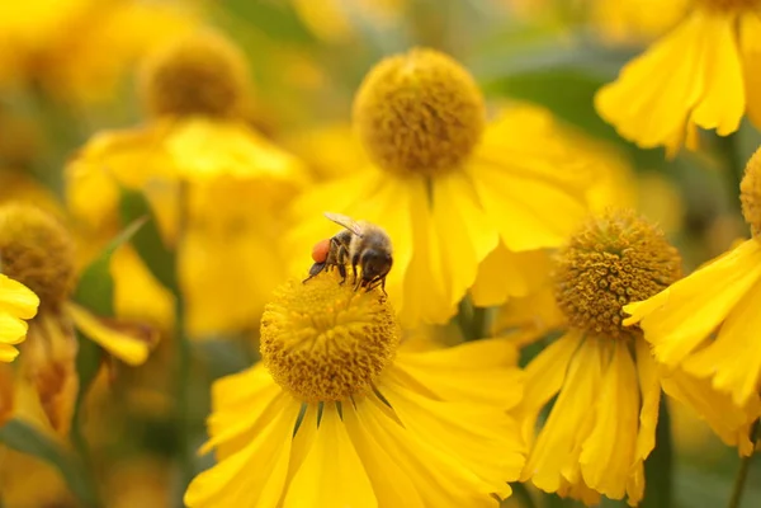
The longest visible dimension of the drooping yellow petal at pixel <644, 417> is 1.6 centimetres.
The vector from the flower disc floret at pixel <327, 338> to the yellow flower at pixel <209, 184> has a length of 8.2 centimetres.
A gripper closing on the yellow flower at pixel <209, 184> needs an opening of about 3.7 centimetres.
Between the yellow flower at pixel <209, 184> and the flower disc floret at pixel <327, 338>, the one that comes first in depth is the flower disc floret.
